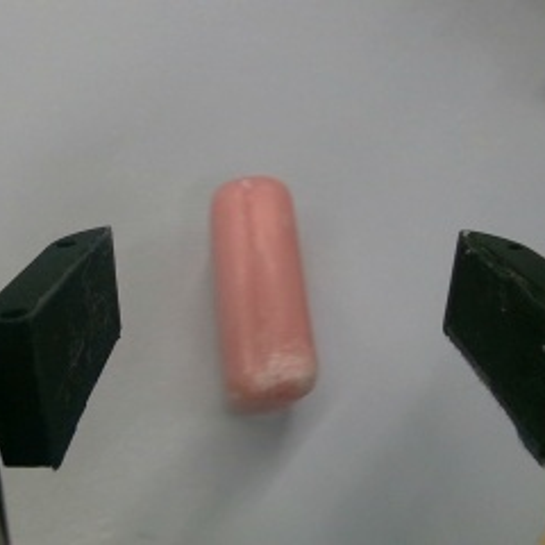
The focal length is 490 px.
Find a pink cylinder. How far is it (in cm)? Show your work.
Pixel: (262, 291)
Opposite edges: (246, 177), (275, 407)
Size in the image = sqrt((275 - 246)^2 + (407 - 177)^2) = 232 px
Real size ≈ 7.7 cm
Distance from the camera = focal length * real size / size in the image = 490 * 7.7 / 232 = 16.3 cm
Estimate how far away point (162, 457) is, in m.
0.185
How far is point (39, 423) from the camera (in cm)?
7.5
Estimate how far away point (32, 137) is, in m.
0.234
